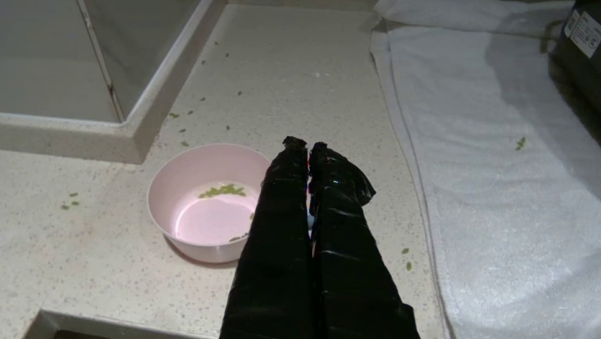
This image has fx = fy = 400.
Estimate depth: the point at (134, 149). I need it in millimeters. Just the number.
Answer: 377
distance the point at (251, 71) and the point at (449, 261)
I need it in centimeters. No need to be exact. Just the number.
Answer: 33
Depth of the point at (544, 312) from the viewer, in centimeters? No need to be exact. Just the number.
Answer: 31
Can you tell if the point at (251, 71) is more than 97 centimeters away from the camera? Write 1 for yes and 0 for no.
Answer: 0
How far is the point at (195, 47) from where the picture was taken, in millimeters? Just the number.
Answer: 527
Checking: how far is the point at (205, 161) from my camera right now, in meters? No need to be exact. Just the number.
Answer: 0.36
